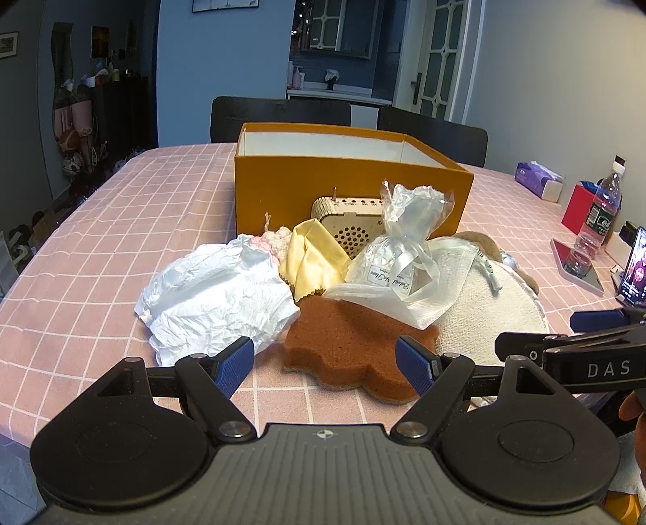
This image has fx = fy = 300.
Measured from the camera, point [317, 486] is 45mm away.
Along the camera's viewing axis, point [248, 286] is 214mm out.
Point [188, 102] lies at a distance from point [399, 74] of about 1434mm.
